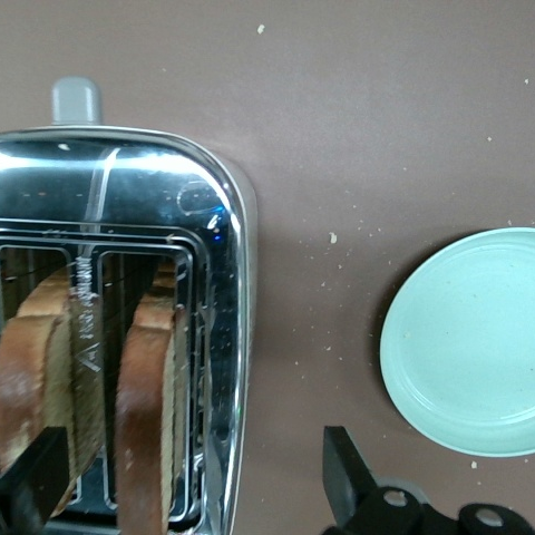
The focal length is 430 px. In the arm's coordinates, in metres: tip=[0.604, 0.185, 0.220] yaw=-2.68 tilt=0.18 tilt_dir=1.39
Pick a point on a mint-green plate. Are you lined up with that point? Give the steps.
Mint-green plate: pixel (479, 333)
Where the gripper would land: (213, 379)
Offset right in the image ≈ 0.206 m
Offset up in the image ≈ -0.042 m, ignoring height (the point only appears above the landing spot because of the viewpoint)
Image right, in the arm's axes = (cos(yaw), sin(yaw)) = (cos(-2.68), sin(-2.68)) = (-0.895, -0.445)
Image up, in the arm's axes = (-sin(yaw), cos(yaw)) = (0.445, -0.895)
Move = offset right × image right + offset up × image up = 0.206 × (-0.895, -0.445) + (-0.042) × (0.445, -0.895) = (-0.203, -0.054) m
Goal = tip + move = (0.604, 0.185) + (-0.203, -0.054) = (0.401, 0.131) m
Distance to move = √((-0.203)² + (-0.054)²) = 0.210 m
Lined up (within 0.02 m)? 0.210 ≥ 0.02, so no
